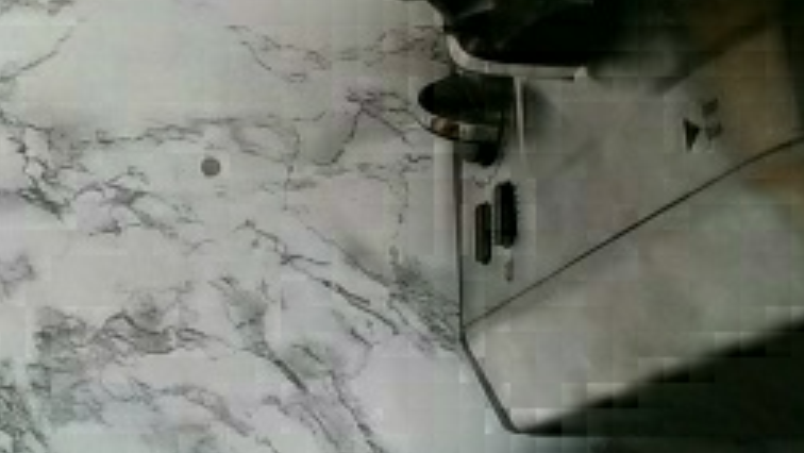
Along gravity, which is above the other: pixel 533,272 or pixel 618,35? Pixel 618,35.
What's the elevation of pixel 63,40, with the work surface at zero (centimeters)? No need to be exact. 0cm.
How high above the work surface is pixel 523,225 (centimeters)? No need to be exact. 7cm.
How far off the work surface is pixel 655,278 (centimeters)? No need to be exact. 12cm.
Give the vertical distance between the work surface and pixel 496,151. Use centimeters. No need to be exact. 6cm.
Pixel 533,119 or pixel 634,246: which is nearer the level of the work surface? Pixel 533,119.
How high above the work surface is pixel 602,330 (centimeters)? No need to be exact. 9cm.
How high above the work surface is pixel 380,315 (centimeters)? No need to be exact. 0cm.
